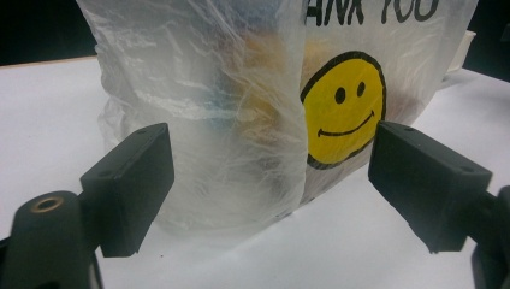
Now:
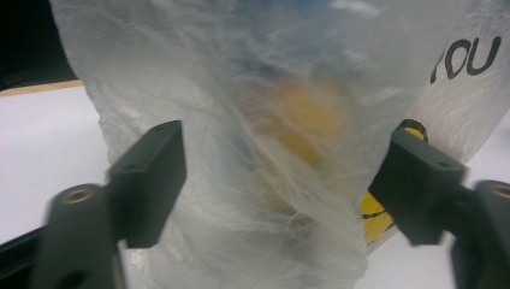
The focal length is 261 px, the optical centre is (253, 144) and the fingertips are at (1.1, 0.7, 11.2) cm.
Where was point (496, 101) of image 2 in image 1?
[443, 47]
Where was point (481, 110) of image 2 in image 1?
[431, 54]
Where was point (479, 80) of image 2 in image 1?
[426, 26]
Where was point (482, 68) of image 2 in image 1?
[428, 15]
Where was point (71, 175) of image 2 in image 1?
[67, 130]
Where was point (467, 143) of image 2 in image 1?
[421, 86]
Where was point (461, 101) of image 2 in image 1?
[412, 45]
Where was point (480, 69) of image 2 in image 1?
[426, 16]
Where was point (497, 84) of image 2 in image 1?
[442, 31]
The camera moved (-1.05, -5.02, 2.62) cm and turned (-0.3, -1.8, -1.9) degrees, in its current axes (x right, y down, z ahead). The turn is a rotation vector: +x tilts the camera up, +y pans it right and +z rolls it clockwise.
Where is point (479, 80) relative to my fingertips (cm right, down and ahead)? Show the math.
Match in image 1: (426, 26)
Lens distortion: small
With the camera's turn undone = (426, 26) rotated by (0.3, 1.8, 1.9) degrees = (442, 28)
Shift in y = 28 − 80 = -52 px
Pixels from centre = 28 − 144 = -116 px
Depth = (focal length × move down − pixels from centre × move ahead) / shift = (261 × (-5.02) − (-116) × 2.62) / (-52) = (-1310.22 − (-303.92)) / (-52) = -1006.3 / (-52) = 19.4 cm
Right of the camera = (x − centre x) × depth / focal length = (479 − 253) × 19.4 / 261 = 16.8 cm
Down from the camera = (y − centre y) × depth / focal length = (80 − 144) × 19.4 / 261 = -4.8 cm
Offset = (right, down, depth) − fingertips = (16.8, -4.8, 19.4) − (1.1, 0.7, 11.2) = (15.7, -5.5, 8.2) cm
Would the fingertips close on that exact spot? no
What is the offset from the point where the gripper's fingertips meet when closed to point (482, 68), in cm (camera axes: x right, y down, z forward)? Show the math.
Match in image 1: (428, 15)
Lens distortion: small
With the camera's turn undone = (428, 15) rotated by (0.3, 1.8, 1.9) degrees = (445, 17)
Shift in y = 17 − 68 = -51 px
Pixels from centre = 17 − 144 = -127 px
Depth = (focal length × move down − pixels from centre × move ahead) / shift = (261 × (-5.02) − (-127) × 2.62) / (-51) = (-1310.22 − (-332.74)) / (-51) = -977.48 / (-51) = 19.2 cm
Right of the camera ≈ 17.0 cm
Down from the camera ≈ -5.6 cm
Offset = (right, down, depth) − fingertips = (17.0, -5.6, 19.2) − (1.1, 0.7, 11.2) = (15.9, -6.3, 8.0) cm
Would the fingertips close on that exact spot? no
